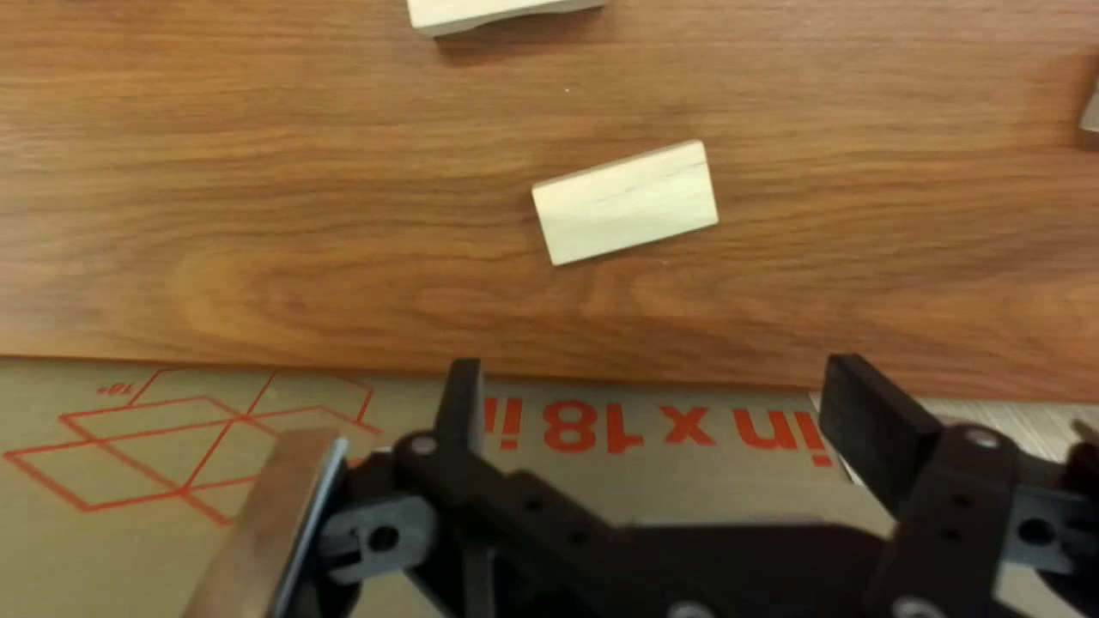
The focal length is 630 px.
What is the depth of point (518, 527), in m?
0.085
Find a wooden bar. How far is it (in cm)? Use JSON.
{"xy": [626, 202], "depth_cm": 23.0}
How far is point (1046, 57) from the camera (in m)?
0.217
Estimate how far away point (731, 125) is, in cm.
23.1
